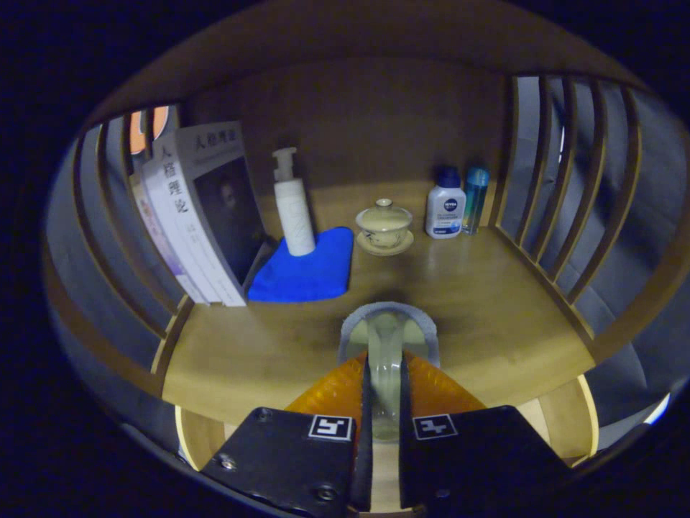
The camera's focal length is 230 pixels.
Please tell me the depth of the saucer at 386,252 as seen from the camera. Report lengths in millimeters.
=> 324 mm
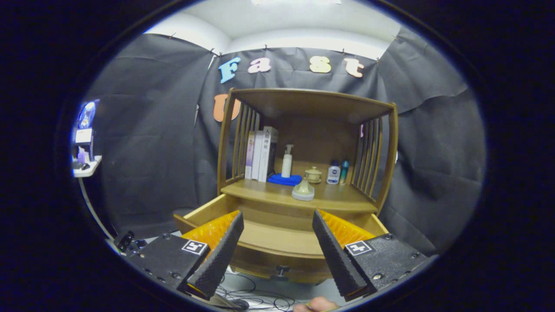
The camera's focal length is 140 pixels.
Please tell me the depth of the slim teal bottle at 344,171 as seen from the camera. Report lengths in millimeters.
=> 664 mm
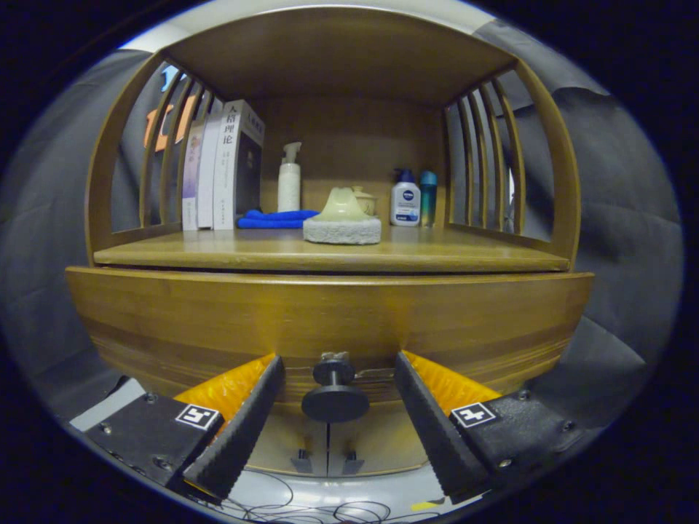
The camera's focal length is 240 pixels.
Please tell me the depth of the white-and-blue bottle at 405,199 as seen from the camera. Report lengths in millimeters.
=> 456 mm
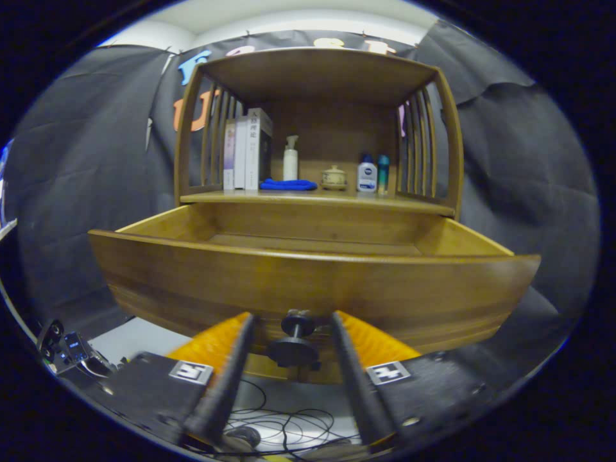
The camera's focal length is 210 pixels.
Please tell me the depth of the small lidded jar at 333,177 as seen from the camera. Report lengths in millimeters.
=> 575 mm
